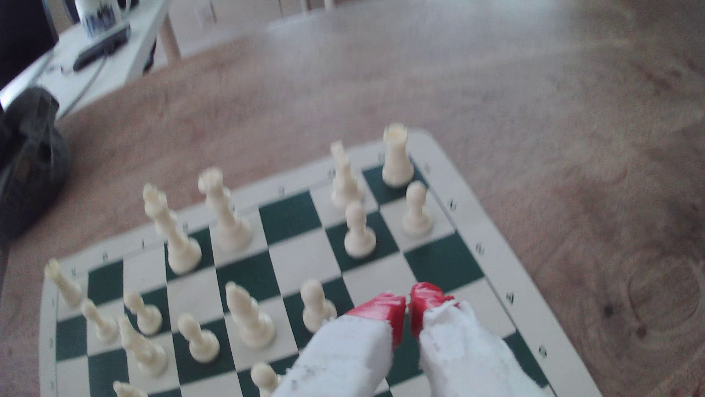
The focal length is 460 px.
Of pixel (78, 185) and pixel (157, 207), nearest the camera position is pixel (157, 207).
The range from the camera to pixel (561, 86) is 14.5 inches.
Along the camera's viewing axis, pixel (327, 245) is 10.8 inches out.
